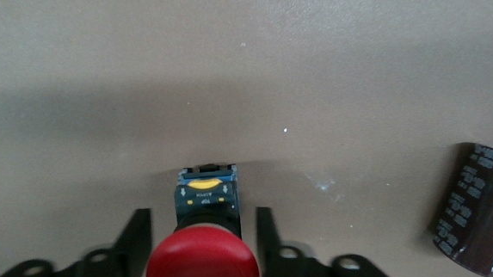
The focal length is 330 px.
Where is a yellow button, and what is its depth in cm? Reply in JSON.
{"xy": [200, 184], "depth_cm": 14.8}
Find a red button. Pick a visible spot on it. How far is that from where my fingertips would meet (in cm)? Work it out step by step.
Where the fingertips would meet: pixel (203, 226), depth: about 16.4 cm
Red button: pixel (203, 264), depth: about 10.8 cm
Forward = object depth - fingertip depth = 10.8 - 16.4 = -5.6 cm
Right of the fingertips: about 0.3 cm
Down from the fingertips: about -0.9 cm
Total distance = sqrt(forward^2 + right^2 + down^2) = sqrt((-5.6)^2 + 0.3^2 + (-0.9)^2) = 5.7 cm
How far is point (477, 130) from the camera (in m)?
0.180
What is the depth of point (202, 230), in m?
0.115
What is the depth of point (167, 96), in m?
0.177
